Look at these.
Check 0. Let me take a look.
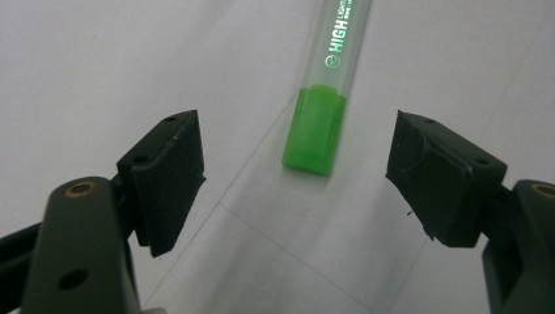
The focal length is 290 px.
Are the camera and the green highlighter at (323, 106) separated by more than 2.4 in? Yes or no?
yes

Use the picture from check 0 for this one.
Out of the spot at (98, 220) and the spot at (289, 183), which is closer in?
the spot at (98, 220)

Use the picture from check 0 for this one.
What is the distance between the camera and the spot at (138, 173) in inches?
2.8 in

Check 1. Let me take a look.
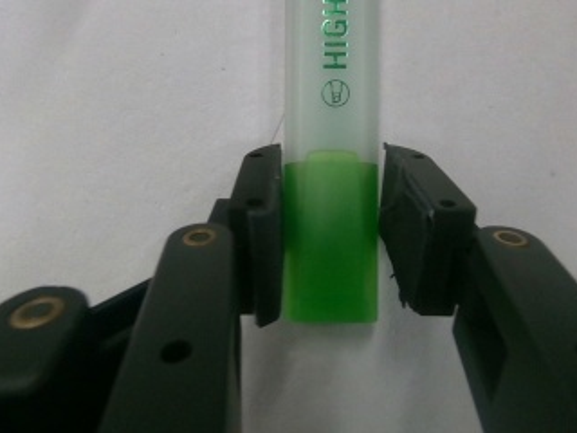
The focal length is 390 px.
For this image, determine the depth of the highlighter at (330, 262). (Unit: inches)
3.6 in

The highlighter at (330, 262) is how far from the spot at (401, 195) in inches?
0.9 in

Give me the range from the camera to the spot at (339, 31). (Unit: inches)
3.7 in

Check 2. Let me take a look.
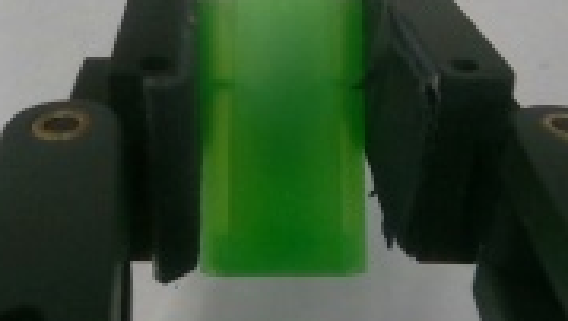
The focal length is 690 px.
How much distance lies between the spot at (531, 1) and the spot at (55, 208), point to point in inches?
5.0 in

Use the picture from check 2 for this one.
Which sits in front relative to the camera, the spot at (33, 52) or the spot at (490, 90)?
the spot at (490, 90)

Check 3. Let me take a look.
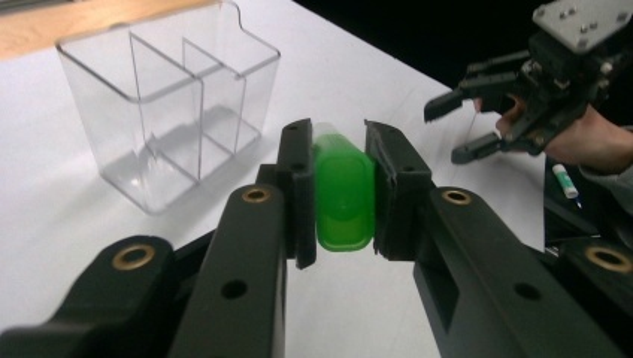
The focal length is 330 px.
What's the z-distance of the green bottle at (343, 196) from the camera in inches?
3.8 in

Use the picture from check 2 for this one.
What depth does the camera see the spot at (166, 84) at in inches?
3.0 in

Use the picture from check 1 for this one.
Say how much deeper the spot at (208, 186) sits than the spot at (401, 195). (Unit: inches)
1.0 in

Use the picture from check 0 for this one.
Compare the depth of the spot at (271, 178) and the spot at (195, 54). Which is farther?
the spot at (195, 54)

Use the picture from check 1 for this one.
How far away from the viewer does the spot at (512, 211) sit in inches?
4.1 in

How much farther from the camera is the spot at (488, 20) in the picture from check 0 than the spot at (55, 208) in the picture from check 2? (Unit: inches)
3.8 in

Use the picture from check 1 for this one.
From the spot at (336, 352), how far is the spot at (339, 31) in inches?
3.2 in

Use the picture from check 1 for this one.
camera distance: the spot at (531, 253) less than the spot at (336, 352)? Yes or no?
yes

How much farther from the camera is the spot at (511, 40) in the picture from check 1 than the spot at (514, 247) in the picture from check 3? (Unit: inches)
1.7 in

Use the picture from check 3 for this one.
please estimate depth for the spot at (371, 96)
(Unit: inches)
16.2 in

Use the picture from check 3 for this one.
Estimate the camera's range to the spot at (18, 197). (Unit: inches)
8.2 in

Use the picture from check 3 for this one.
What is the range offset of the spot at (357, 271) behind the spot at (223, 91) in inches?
1.4 in

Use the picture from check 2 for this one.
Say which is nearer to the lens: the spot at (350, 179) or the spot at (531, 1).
the spot at (350, 179)

